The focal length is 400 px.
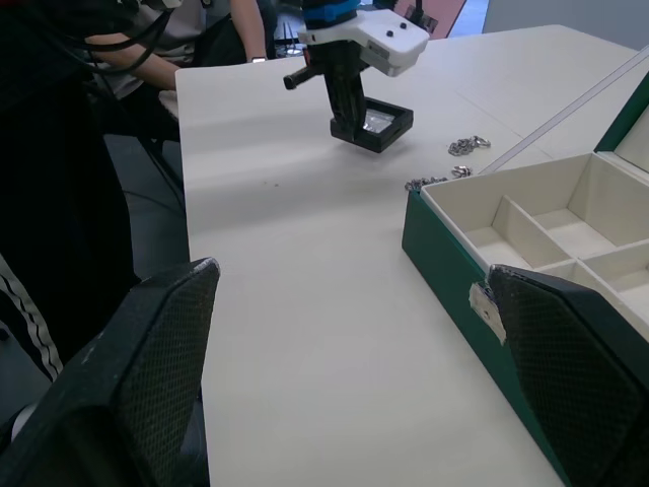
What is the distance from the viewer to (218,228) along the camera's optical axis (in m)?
0.357

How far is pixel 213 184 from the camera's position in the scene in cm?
41.1

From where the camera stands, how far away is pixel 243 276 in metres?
0.313

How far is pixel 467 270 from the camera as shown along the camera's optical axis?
0.245 metres

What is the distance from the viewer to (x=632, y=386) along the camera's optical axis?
0.059 m

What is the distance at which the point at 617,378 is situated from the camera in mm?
60

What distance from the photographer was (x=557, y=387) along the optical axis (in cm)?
7.5

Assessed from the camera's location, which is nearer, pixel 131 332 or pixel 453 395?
pixel 131 332

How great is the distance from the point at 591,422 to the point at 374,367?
19.2 centimetres

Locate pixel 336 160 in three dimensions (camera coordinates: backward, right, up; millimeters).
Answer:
(-439, 12, 88)

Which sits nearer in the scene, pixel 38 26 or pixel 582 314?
pixel 582 314

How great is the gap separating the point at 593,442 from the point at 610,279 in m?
0.278

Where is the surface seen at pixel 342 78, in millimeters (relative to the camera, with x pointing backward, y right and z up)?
(-372, 16, 152)

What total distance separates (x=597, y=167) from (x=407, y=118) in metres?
0.188

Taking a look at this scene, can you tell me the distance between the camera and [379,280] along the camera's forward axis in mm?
306

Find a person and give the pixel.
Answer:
(162,40)

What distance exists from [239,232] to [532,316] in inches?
11.63
